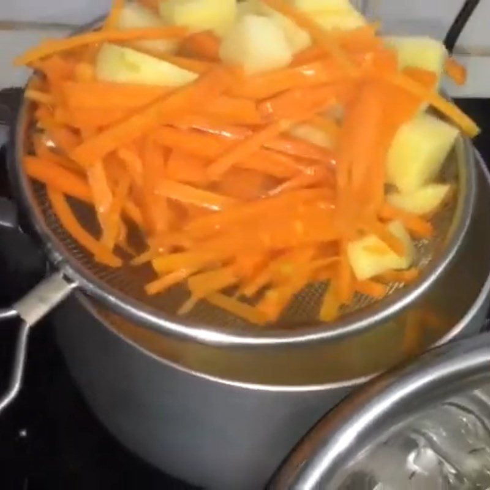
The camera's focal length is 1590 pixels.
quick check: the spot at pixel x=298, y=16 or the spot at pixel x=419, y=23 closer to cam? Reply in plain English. That's the spot at pixel x=298, y=16.
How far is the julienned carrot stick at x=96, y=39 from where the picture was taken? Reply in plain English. I'd estimate 0.736 m.
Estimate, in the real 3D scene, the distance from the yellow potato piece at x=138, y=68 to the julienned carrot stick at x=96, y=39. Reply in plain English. About 0.029 m.
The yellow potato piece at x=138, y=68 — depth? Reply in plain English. Its depth is about 0.723 m.
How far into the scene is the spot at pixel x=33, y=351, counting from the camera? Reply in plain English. That's 0.807 m.
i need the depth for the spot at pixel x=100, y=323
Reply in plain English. 0.708 m or so.
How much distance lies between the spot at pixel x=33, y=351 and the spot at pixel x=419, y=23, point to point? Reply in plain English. Best guess: 0.275 m.
